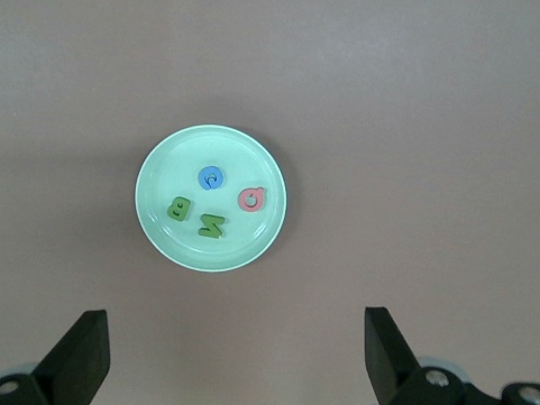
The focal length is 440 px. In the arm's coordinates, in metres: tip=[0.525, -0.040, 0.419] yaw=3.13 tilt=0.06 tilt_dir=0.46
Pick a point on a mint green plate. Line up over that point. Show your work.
Mint green plate: pixel (211, 198)
Spot straight below the gripper: (269, 160)
Error right in the image ≈ -0.079 m
Error up in the image ≈ -0.055 m
Image right, in the arm's axes = (cos(yaw), sin(yaw)) = (cos(3.13), sin(3.13)) = (-1.000, 0.012)
Image up, in the arm's axes = (-sin(yaw), cos(yaw)) = (-0.012, -1.000)
Move = error right × image right + error up × image up = -0.079 × (-1.000, 0.012) + (-0.055) × (-0.012, -1.000) = (0.080, 0.054) m
Goal = tip + move = (0.525, -0.040) + (0.080, 0.054) = (0.605, 0.014) m
Length of the move = √(0.080² + 0.054²) = 0.097 m
Lined up before the move (within 0.02 m)? 0.097 ≥ 0.02, so no
